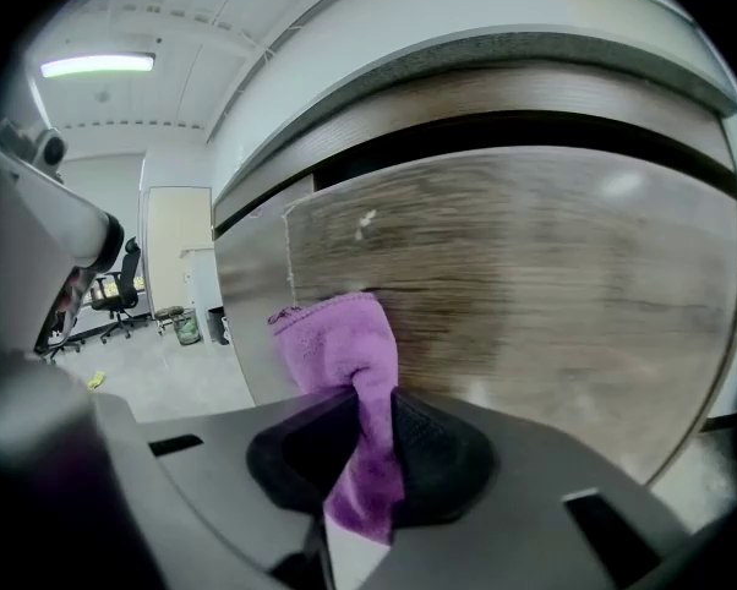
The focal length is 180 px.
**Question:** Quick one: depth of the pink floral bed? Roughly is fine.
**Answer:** Not in view

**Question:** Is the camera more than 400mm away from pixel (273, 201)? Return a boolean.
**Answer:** False

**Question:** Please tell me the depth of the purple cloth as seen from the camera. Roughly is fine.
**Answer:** 104mm

